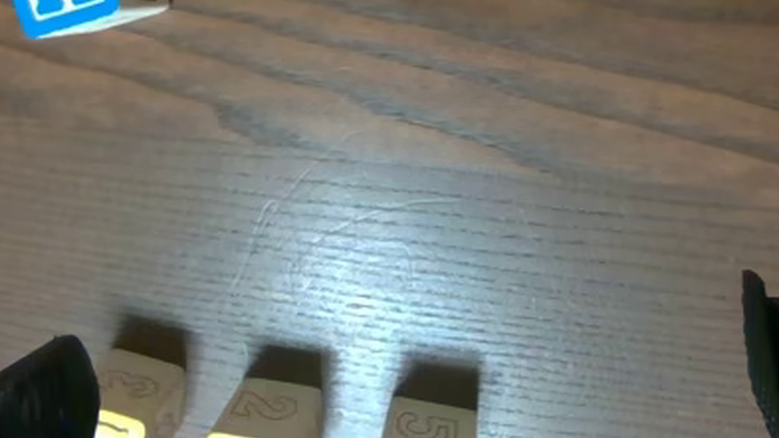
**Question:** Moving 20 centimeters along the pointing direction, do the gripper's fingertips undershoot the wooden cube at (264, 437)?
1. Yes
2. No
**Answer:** 2. No

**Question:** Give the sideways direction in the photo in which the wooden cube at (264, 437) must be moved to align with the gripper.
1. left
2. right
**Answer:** 2. right

